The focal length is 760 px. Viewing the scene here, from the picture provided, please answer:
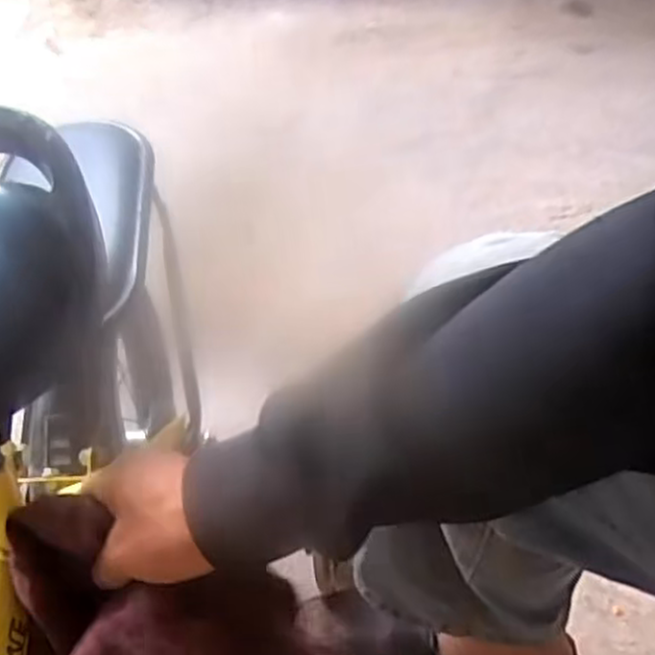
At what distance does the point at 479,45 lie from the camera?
5.969ft

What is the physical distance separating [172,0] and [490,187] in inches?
43.30

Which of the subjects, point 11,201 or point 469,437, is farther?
point 11,201

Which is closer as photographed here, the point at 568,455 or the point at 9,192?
the point at 568,455

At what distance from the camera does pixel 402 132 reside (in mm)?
1511

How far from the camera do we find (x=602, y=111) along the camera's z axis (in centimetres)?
154.5

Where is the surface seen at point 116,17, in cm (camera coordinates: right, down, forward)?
(-52.6, -76.5, 187.9)

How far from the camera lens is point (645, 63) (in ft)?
5.77

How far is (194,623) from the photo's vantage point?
38.1 cm

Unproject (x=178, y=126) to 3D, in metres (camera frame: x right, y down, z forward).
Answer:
(-0.305, -0.404, 1.533)

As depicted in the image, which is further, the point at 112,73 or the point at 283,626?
the point at 112,73

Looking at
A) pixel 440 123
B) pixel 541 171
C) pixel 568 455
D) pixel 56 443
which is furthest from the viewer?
pixel 440 123

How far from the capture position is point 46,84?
1847 mm

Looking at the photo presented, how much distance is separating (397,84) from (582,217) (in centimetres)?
63.9

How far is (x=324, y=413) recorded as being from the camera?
0.33 m

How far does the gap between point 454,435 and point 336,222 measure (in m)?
0.92

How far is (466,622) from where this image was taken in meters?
0.61

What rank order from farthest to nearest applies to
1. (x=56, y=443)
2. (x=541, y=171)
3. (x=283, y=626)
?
(x=541, y=171)
(x=56, y=443)
(x=283, y=626)

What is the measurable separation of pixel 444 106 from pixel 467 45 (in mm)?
307

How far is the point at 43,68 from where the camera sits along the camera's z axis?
1.82 metres

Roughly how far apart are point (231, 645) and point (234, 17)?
6.032 feet

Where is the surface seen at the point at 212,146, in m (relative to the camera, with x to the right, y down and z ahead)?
(-0.219, -0.337, 1.427)

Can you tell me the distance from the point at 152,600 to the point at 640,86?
62.16 inches
